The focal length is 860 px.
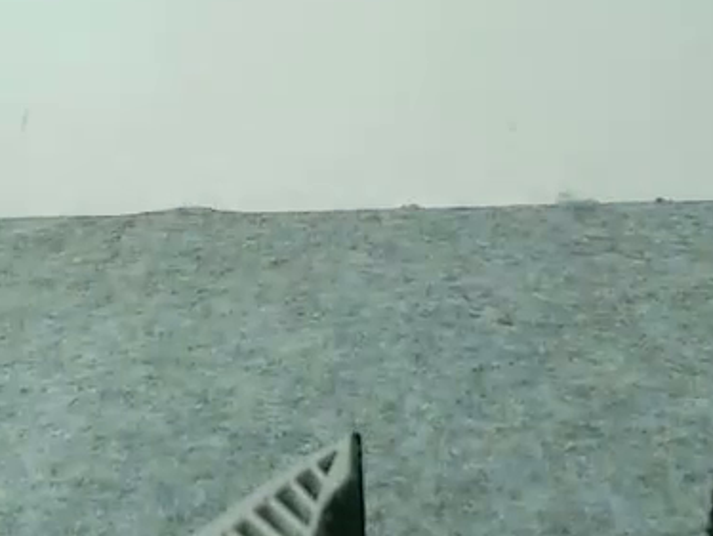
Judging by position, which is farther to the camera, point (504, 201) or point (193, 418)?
point (504, 201)

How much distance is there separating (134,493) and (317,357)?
0.085 metres

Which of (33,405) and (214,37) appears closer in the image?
(33,405)

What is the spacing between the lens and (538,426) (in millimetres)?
281

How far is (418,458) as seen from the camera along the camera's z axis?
10.69 inches

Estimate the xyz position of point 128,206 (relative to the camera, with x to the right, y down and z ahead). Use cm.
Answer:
(-11.1, -2.9, 43.9)

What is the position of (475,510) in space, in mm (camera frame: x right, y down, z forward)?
(35, 72, 250)

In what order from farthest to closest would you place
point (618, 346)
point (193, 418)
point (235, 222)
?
point (235, 222)
point (618, 346)
point (193, 418)

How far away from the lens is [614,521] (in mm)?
242

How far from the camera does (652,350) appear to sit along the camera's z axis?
1.039 feet

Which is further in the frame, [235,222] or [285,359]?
[235,222]

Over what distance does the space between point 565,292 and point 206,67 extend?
0.190 metres

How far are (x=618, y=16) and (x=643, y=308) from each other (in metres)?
0.135

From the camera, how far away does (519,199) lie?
1.406 ft

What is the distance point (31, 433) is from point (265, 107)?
0.185 metres

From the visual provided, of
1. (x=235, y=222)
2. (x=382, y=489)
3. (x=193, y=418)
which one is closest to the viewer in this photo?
(x=382, y=489)

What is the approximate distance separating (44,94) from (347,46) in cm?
14.0

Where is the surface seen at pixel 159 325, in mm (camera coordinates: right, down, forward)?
(-77, 23, 349)

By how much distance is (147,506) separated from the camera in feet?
0.859

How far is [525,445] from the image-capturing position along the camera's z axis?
0.274 m

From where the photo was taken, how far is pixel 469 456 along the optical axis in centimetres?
27.1

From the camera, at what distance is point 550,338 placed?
1.074 feet

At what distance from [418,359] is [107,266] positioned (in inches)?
6.09
